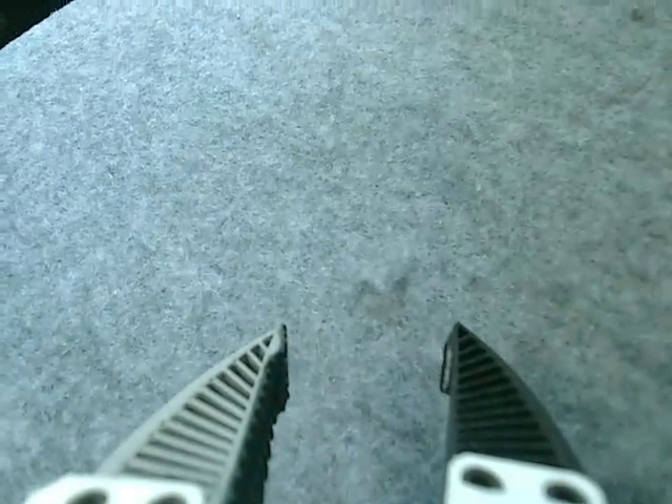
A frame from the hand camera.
Quick one: depth of the spot at pixel column 530, row 95 in m? Return JSON.

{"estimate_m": 0.21}

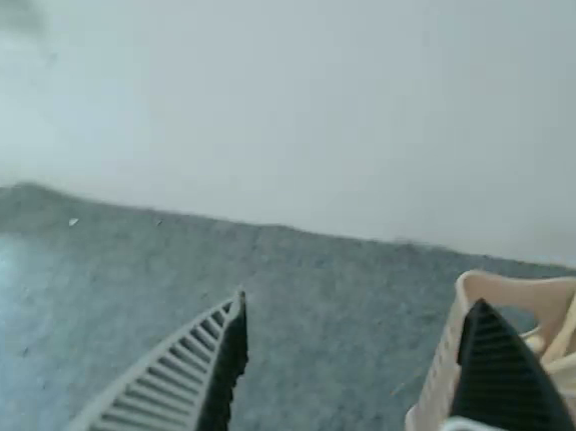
Quick one: depth of the spot at pixel column 433, row 189 in m? Return JSON.

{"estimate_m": 0.51}

